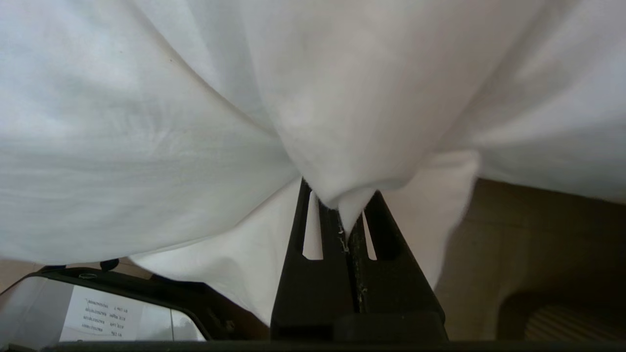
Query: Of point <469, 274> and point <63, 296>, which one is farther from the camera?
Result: point <469, 274>
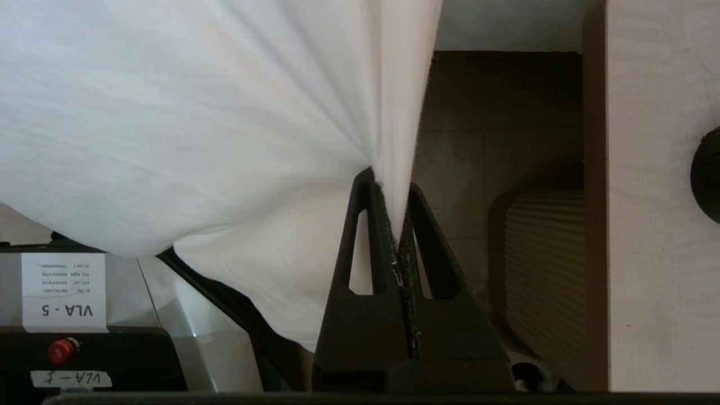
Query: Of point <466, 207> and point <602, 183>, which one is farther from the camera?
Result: point <466, 207>
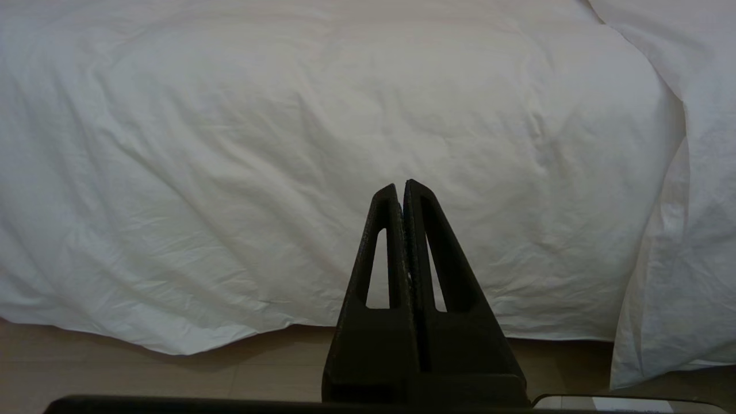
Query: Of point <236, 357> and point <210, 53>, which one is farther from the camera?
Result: point <236, 357>
